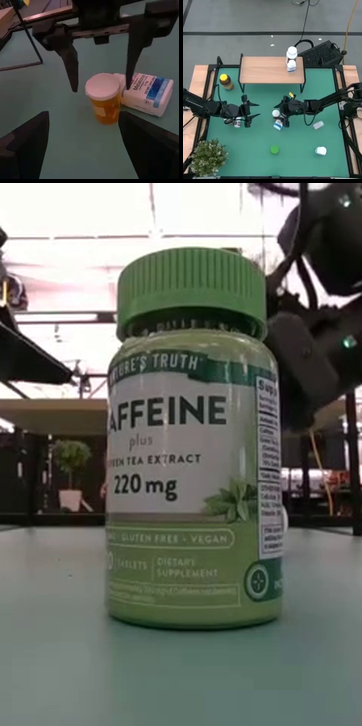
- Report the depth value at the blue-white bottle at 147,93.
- I'd estimate 9 in.
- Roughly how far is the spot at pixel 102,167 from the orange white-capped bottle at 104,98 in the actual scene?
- I get 3 in.
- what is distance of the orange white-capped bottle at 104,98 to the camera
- Looks like 8 in.
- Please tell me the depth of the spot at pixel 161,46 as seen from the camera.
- That's 14 in.
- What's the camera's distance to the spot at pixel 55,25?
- 8 in or so.
